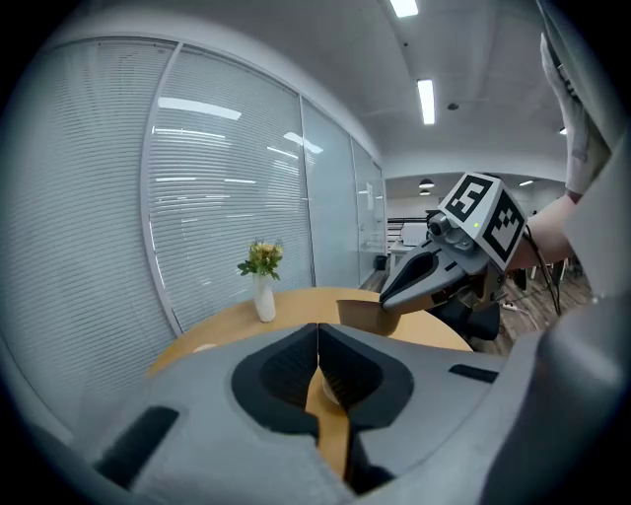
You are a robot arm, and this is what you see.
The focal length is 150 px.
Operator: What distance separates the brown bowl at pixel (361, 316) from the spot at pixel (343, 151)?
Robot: About 2.064 meters
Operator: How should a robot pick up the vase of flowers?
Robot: Grip the body of the vase gently and keep it upright so that it doesn't tip or spill.
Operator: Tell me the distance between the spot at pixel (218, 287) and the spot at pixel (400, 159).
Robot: About 4.236 meters
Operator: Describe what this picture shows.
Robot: A fisheye view over a gripper's dark jaws shows a wooden table in an office-like room, with flowers in a vase and another gripper with black-and-white markers at a brown container.
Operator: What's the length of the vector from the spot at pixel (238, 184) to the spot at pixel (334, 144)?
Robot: About 1.340 meters
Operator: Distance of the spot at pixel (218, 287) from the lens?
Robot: About 0.712 meters
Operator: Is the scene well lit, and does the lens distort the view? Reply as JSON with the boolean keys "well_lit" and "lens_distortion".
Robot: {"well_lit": true, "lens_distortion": true}
